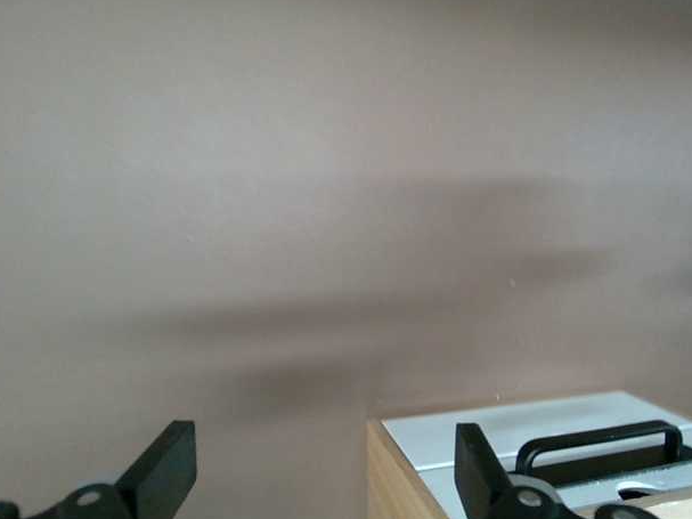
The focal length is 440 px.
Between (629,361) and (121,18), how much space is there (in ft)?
2.265

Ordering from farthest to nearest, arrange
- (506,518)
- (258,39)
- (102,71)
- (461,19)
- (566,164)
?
(566,164), (461,19), (258,39), (102,71), (506,518)

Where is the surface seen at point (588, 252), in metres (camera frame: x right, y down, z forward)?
(0.299, -0.008, 0.535)

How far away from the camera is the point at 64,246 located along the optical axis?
39.5 cm

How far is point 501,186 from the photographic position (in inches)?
19.55

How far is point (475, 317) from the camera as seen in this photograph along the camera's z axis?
0.505 metres

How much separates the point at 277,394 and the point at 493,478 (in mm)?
369

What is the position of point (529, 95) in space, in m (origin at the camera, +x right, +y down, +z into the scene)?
(0.207, -0.185, 0.494)

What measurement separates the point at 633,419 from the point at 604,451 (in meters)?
0.139

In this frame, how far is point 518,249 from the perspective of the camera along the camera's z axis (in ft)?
1.674

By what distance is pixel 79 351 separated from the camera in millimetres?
406

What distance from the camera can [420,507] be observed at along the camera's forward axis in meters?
0.346

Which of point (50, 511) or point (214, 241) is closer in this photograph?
point (50, 511)

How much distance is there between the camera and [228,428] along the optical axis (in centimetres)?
44.7

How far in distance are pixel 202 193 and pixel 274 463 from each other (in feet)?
0.942

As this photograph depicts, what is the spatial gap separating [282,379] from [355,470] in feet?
0.453

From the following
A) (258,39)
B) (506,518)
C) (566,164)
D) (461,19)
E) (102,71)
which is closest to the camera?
(506,518)

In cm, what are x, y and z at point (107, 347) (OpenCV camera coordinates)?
(-22.2, 8.2, 41.2)

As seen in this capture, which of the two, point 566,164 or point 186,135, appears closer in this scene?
point 186,135

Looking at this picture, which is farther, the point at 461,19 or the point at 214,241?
the point at 461,19

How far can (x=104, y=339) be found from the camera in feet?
1.346

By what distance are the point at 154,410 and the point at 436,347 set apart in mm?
299

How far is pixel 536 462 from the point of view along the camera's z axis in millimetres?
383
